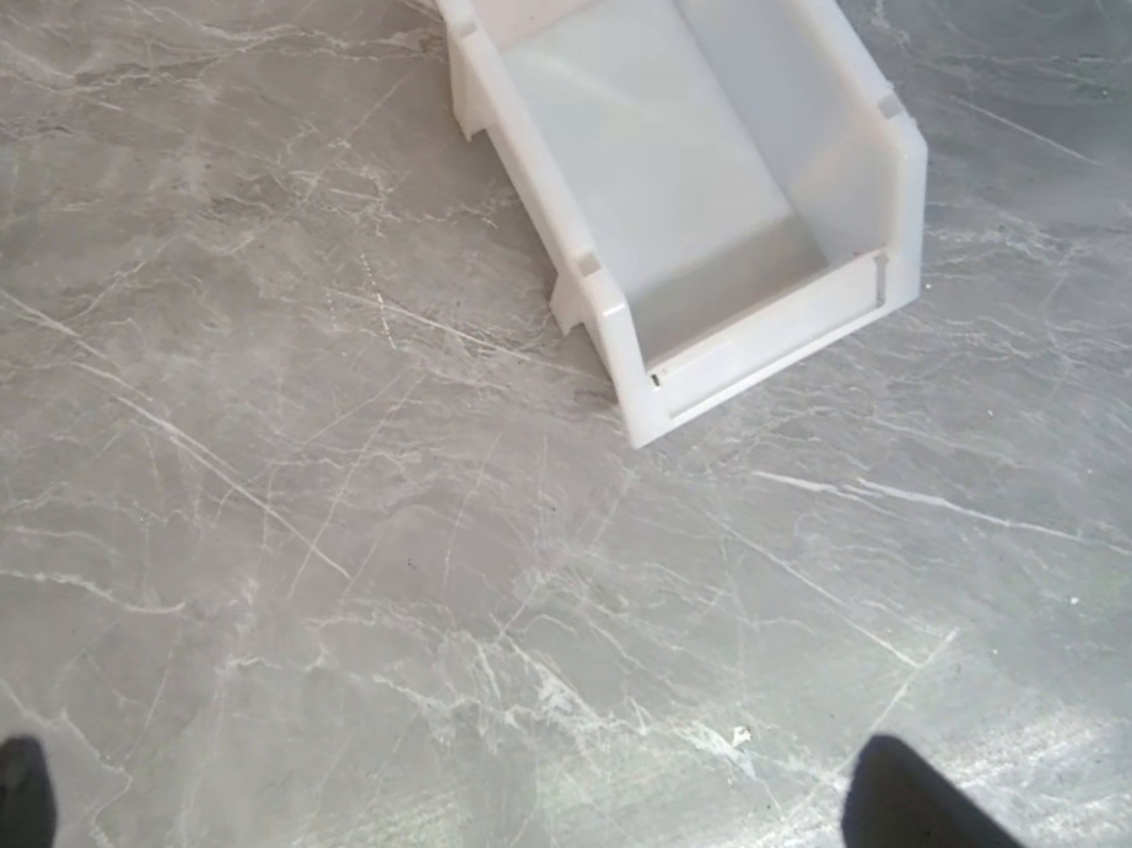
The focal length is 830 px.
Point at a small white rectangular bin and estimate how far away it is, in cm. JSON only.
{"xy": [684, 102], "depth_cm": 35.9}
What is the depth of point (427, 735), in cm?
31.5
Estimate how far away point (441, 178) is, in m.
0.36
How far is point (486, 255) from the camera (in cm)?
35.1
